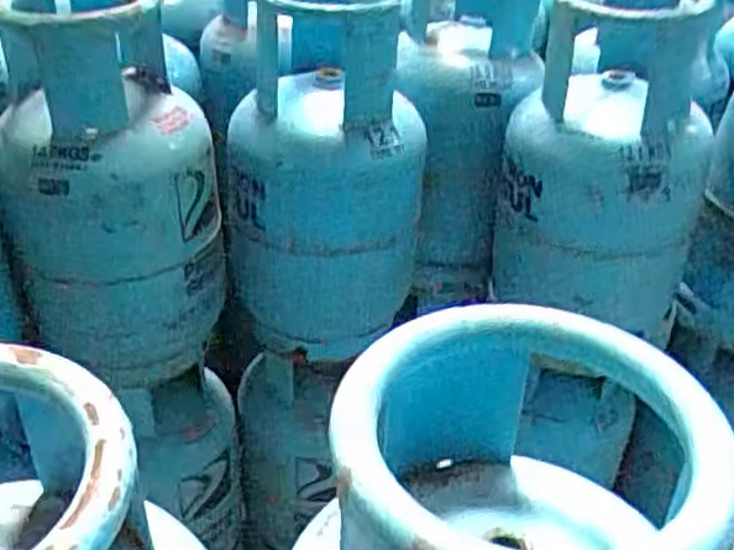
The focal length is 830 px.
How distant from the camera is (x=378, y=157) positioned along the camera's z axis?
1228mm

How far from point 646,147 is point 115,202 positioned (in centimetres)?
72.6

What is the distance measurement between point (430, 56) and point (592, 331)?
0.988 meters

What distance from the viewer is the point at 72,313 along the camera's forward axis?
1118 mm

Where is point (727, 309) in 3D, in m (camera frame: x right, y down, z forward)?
(0.595, 0.058, 1.415)

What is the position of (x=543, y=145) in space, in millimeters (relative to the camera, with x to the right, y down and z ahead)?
(260, -192, 1252)

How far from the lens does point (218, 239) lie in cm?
115.4

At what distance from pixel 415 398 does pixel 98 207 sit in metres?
0.640

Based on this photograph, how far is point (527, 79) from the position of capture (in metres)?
1.376

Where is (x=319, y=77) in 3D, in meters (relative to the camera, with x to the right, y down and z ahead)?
(-0.068, -0.280, 1.183)

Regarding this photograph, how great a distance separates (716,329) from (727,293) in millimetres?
73

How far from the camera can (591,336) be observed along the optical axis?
0.505 metres

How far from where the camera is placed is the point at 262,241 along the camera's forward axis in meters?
1.304

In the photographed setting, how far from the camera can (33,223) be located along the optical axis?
3.461ft

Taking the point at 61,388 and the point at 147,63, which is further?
the point at 147,63

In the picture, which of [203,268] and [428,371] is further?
[203,268]

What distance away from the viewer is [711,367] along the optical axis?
1.484 m

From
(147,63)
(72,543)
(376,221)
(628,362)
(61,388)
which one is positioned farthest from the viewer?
(376,221)

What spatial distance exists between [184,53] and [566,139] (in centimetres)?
65.0

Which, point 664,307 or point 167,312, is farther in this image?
point 664,307

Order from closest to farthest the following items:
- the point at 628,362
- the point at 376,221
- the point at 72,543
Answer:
the point at 72,543
the point at 628,362
the point at 376,221

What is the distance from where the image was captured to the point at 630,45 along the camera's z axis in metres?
1.273

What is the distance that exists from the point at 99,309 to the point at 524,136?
0.671m
